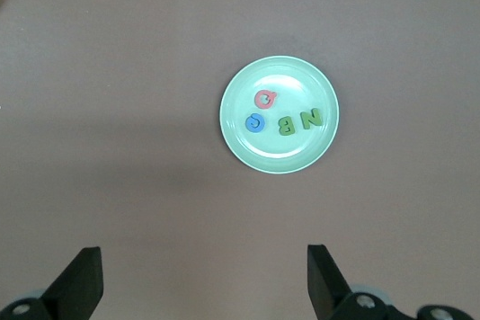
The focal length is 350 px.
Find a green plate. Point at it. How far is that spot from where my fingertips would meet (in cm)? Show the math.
Where the fingertips would meet: pixel (204, 252), depth ≈ 16.4 cm
Green plate: pixel (279, 155), depth ≈ 60.8 cm
Ahead = object depth - fingertip depth = 60.8 - 16.4 = 44.4 cm
Right of the fingertips ≈ 10.0 cm
Down from the fingertips ≈ -0.7 cm
Distance = √(ahead² + right² + down²) = √(44.4² + 10.0² + (-0.7)²) = 45.5 cm
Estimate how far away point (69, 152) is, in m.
0.623
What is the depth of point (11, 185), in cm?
63.4
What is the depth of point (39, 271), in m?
0.656
